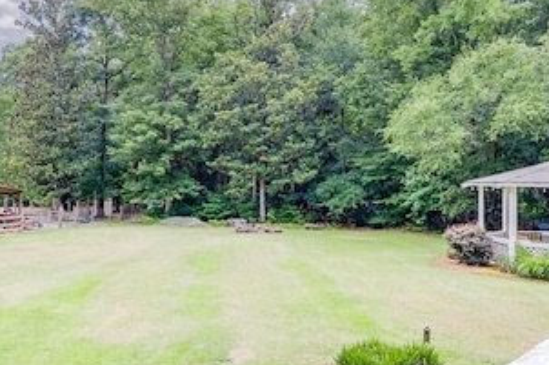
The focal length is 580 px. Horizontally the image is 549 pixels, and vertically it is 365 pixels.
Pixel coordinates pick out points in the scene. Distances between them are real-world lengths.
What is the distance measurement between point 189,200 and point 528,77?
17.1m

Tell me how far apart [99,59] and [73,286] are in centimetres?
2362

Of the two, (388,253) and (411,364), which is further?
(388,253)

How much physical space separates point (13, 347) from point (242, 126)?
2168 centimetres

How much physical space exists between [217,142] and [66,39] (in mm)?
10495

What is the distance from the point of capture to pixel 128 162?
28787 mm

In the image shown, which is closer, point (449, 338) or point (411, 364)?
point (411, 364)

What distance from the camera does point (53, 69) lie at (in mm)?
29120

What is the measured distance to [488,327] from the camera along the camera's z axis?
26.4 feet

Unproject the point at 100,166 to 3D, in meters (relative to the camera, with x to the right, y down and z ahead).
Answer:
(-9.37, -0.88, 30.13)

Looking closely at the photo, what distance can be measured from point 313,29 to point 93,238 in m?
16.8

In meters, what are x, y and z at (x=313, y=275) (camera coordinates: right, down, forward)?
(0.76, 1.92, 12.10)

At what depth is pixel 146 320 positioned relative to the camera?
774cm

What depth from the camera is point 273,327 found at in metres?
7.53

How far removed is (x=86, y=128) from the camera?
29788mm

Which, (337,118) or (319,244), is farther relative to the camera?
(337,118)

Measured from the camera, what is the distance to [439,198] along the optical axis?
74.9 ft

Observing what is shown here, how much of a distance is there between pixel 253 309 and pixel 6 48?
33404 millimetres

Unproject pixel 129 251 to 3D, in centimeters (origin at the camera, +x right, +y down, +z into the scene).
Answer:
(-412, 195, 1598)

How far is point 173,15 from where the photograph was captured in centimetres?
2956

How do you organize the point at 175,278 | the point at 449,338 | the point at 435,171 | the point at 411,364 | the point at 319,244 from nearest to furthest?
the point at 411,364
the point at 449,338
the point at 175,278
the point at 319,244
the point at 435,171

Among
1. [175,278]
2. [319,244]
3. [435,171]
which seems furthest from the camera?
[435,171]

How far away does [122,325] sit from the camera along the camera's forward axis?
7.41 meters
